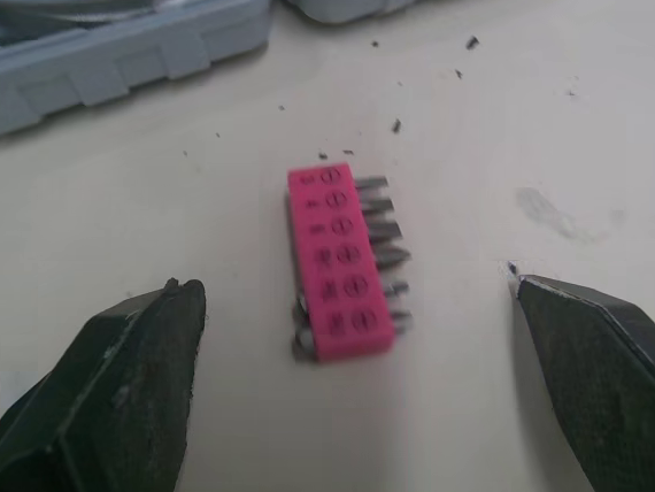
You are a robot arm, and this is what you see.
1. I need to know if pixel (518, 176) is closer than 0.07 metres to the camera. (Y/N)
N.
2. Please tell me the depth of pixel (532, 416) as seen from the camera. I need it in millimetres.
96 millimetres.
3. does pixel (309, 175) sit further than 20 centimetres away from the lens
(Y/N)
N.
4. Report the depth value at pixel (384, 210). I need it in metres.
0.119 metres.
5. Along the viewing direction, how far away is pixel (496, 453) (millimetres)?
92 millimetres.
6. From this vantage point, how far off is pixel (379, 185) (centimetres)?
12.5 centimetres.
